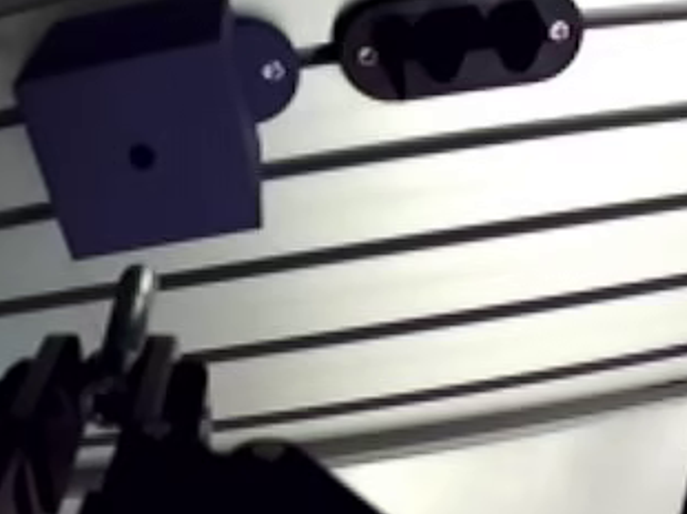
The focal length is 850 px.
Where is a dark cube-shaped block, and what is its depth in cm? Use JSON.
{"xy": [140, 122], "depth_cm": 28.8}
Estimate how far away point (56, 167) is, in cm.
29.6
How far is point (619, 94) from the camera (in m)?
0.35
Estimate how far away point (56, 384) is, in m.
0.16
